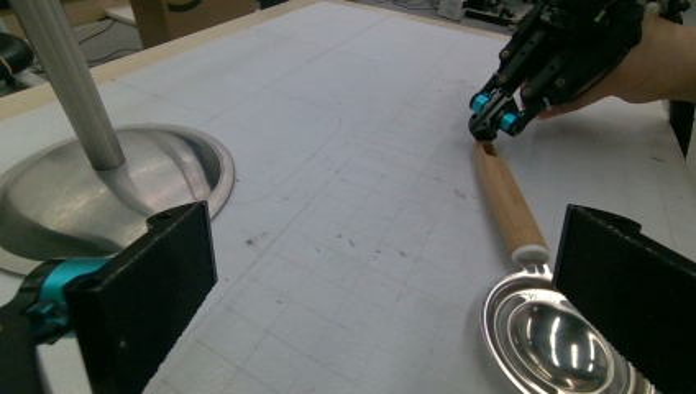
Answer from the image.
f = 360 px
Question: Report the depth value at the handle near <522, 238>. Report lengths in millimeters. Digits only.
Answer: 197

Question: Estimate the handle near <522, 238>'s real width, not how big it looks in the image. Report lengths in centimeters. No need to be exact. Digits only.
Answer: 2

